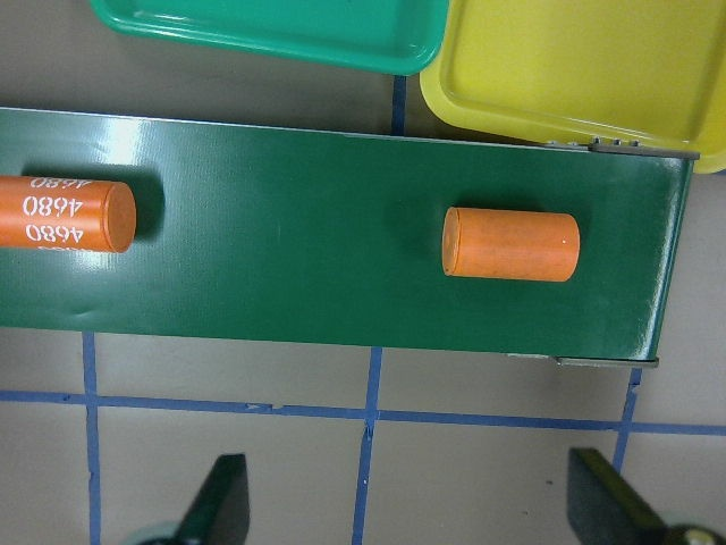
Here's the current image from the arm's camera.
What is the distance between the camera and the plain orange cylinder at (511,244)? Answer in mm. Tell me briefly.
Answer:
The z-distance from the camera to the plain orange cylinder at (511,244) is 338 mm.
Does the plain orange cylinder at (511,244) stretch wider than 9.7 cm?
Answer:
no
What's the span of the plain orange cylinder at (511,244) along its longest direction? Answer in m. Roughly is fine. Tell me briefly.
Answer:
From one end to the other, the plain orange cylinder at (511,244) is roughly 0.09 m.
